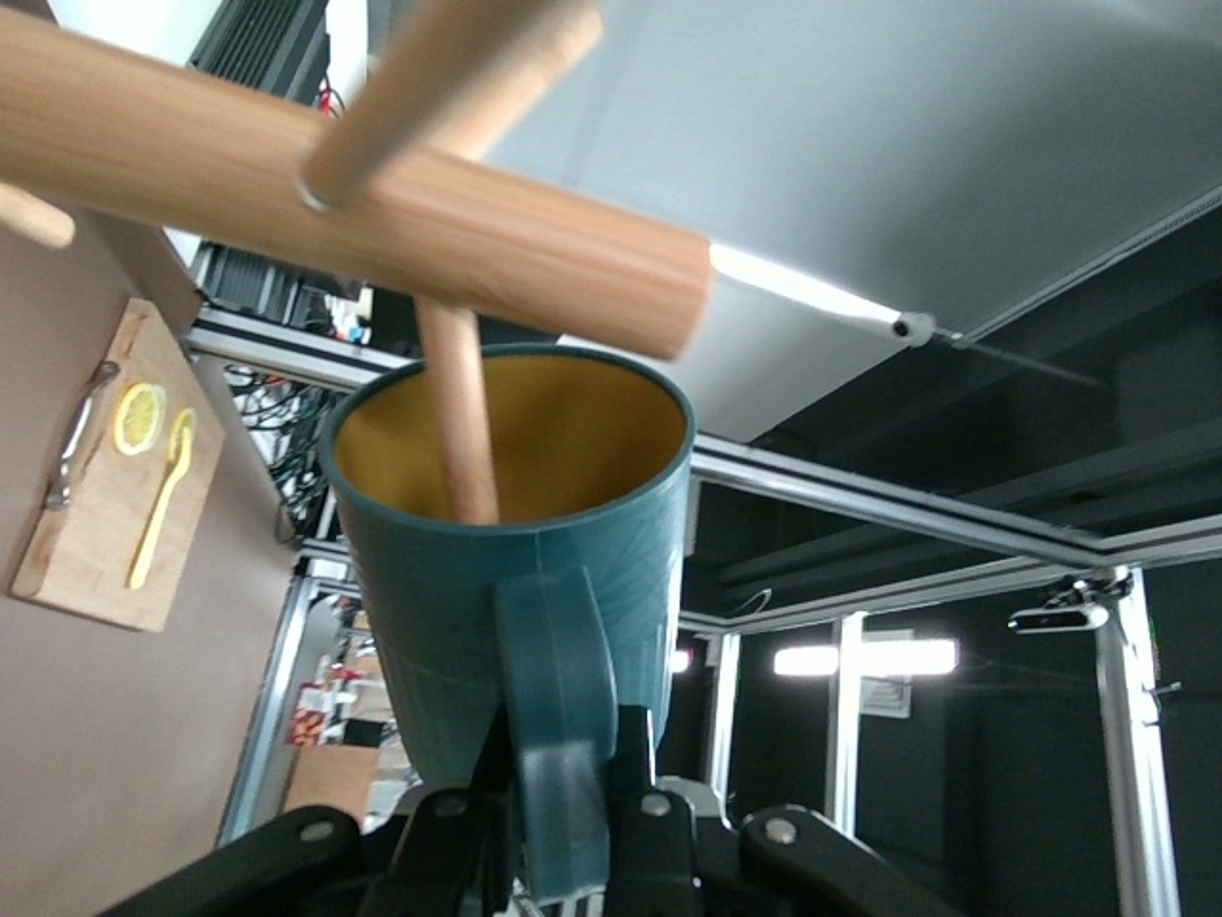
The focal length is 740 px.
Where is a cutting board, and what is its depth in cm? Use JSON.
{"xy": [79, 558], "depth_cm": 56.3}
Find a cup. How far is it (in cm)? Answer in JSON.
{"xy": [541, 612], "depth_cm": 12.5}
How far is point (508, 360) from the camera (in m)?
0.188
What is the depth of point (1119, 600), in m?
0.889
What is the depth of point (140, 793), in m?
0.945
